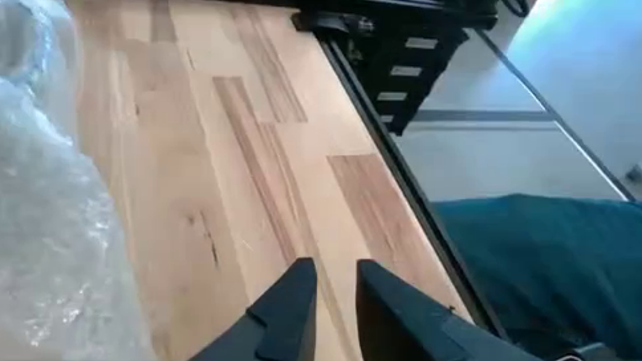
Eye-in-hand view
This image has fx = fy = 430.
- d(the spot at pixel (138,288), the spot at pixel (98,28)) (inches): 9.4
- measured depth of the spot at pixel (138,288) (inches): 8.6
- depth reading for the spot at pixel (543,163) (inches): 77.8
